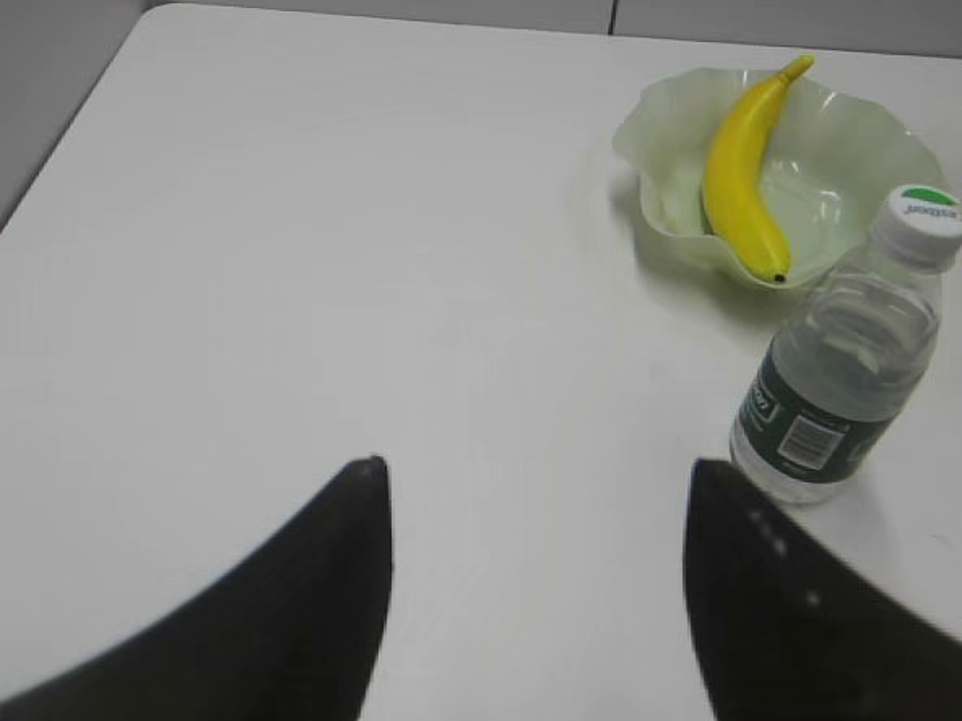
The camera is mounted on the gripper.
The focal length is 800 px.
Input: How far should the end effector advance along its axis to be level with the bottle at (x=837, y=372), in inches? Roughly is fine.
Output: ~8 in
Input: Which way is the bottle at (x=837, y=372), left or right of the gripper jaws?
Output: Right
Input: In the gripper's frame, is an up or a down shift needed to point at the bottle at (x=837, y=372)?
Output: Down
